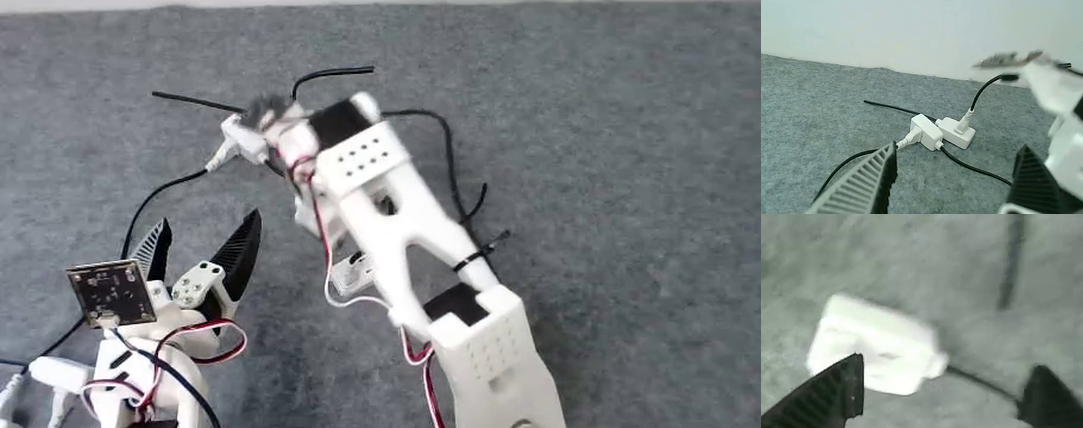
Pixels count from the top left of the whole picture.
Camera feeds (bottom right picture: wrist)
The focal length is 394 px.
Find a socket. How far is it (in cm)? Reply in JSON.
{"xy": [872, 345], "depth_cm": 16.1}
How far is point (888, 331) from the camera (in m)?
0.16
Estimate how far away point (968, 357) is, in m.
0.18
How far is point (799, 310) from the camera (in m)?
0.17
